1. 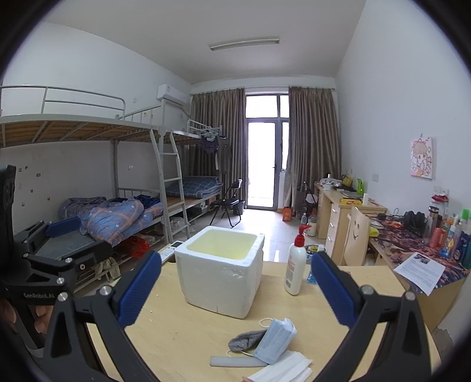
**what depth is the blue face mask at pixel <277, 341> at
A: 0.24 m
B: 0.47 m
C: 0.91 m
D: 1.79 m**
A

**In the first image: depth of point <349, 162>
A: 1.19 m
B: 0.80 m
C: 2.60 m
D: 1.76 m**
C

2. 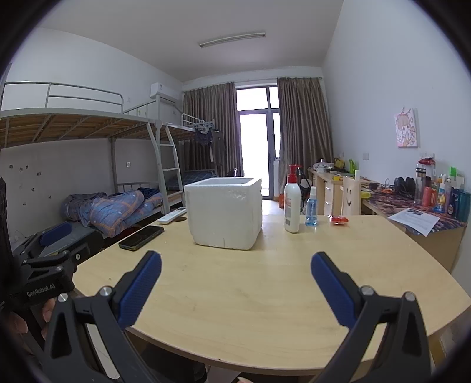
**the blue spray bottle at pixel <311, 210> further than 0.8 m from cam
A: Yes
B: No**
B

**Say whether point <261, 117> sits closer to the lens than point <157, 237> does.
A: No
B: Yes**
A

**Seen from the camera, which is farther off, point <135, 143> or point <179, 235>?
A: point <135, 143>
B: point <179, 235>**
A

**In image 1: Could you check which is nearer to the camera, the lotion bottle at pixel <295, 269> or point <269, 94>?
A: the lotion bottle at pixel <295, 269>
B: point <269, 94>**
A

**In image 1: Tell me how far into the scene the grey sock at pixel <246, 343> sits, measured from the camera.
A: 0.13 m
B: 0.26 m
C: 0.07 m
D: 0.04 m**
B

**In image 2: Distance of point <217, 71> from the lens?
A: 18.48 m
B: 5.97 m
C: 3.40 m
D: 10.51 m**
C

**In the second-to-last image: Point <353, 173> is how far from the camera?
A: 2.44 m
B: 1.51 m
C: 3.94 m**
A

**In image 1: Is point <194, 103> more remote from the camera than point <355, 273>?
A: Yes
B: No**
A

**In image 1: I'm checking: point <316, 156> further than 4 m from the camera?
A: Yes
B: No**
B

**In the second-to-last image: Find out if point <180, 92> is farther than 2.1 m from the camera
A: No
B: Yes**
B

